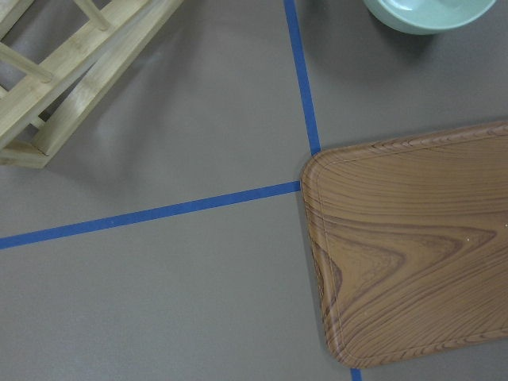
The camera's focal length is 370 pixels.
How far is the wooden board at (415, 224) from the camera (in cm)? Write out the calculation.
Physical span ~ 21.3 cm
Endpoints: (402, 139), (436, 351)
Apparent span = sqrt((436 - 402)**2 + (351 - 139)**2) = 215 px
Distance from the camera = focal length * physical span / apparent span = 370 * 21.3 / 215 = 36.7 cm
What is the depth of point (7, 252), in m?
0.348
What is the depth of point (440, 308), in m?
0.363
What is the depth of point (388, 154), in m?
0.355
